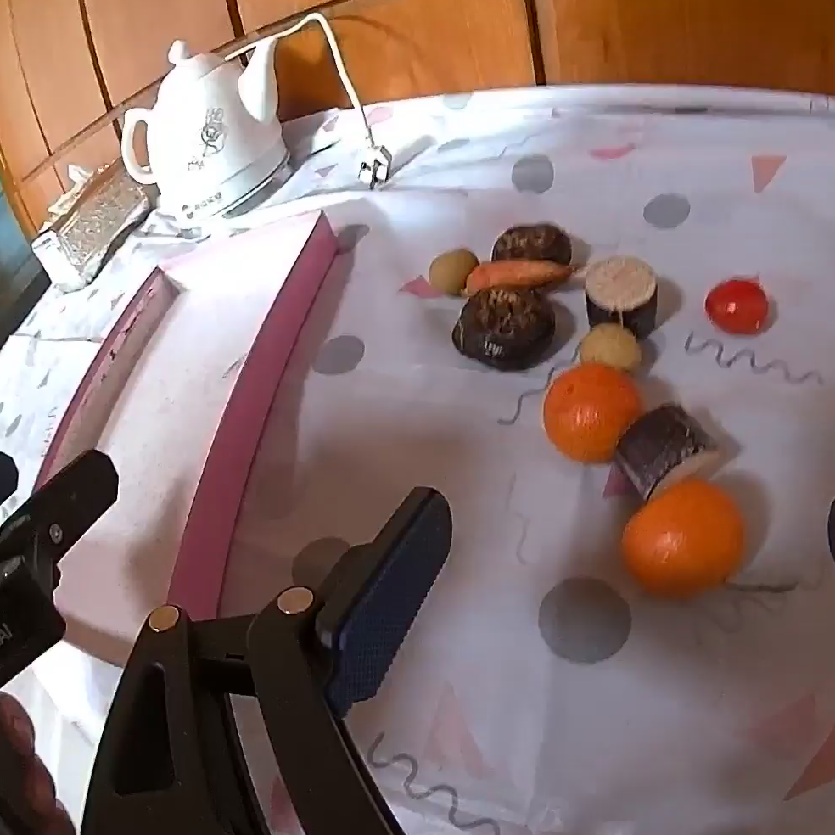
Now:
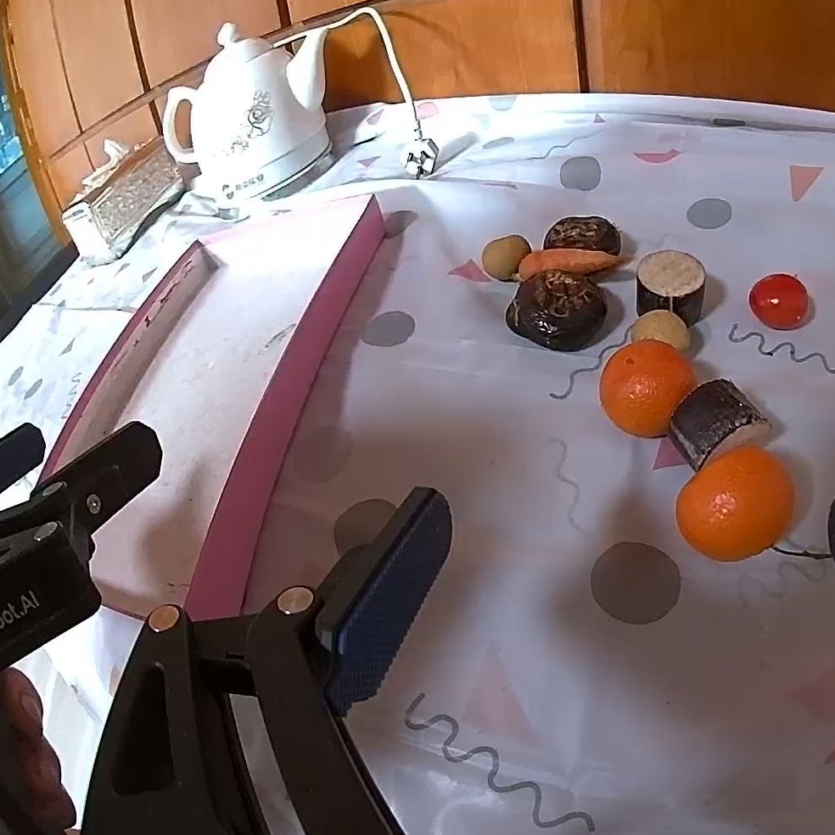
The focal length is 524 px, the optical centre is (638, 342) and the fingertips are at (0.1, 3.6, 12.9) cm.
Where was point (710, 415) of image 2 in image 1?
[655, 445]
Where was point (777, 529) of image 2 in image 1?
[726, 567]
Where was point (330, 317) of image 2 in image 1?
[282, 343]
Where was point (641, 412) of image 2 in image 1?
[585, 442]
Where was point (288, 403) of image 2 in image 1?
[245, 435]
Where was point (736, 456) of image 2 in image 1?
[682, 490]
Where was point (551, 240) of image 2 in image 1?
[498, 251]
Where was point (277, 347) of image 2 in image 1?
[232, 377]
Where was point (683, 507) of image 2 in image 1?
[627, 546]
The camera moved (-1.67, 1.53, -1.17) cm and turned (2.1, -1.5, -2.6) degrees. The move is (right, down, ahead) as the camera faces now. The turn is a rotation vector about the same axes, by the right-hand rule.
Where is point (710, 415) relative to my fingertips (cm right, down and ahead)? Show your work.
Same point in image 1: (655, 445)
Lens distortion: small
Without the rotation = (655, 445) rotated by (-2.1, 1.5, 2.6) degrees = (664, 466)
Disparity in y = 466 - 415 = 51 px
Pixels from centre = 466 - 342 = 124 px
Depth = (focal length * move down - pixels from centre * move ahead) / disparity = (524 * 1.53 - 124 * (-1.17)) / 51 = (801.72 - (-145.08)) / 51 = 946.8 / 51 = 18.6 cm
Right of the camera = (x - centre x) * depth / focal length = (710 - 638) * 18.6 / 524 = 2.6 cm
Down from the camera = (y - centre y) * depth / focal length = (415 - 342) * 18.6 / 524 = 2.6 cm
From the fingertips = (right, down, depth) - fingertips = (2.6, 2.6, 18.6) - (0.1, 3.6, 12.9) = (2.5, -1.0, 5.7) cm
If I closed now, would that point be between the fingertips? no
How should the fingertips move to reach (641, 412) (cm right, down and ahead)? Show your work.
Same point in image 1: (585, 442)
Lens distortion: small
Without the rotation = (585, 442) rotated by (-2.1, 1.5, 2.6) degrees = (594, 460)
Disparity in y = 460 - 412 = 48 px
Pixels from centre = 460 - 342 = 118 px
Depth = (focal length * move down - pixels from centre * move ahead) / disparity = (524 * 1.53 - 118 * (-1.17)) / 48 = (801.72 - (-138.06)) / 48 = 939.78 / 48 = 19.6 cm
Right of the camera = (x - centre x) * depth / focal length = (641 - 638) * 19.6 / 524 = 0.1 cm
Down from the camera = (y - centre y) * depth / focal length = (412 - 342) * 19.6 / 524 = 2.6 cm
From the fingertips = (right, down, depth) - fingertips = (0.1, 2.6, 19.6) - (0.1, 3.6, 12.9) = (0.0, -1.0, 6.7) cm
If I closed now, would that point be between the fingertips? no
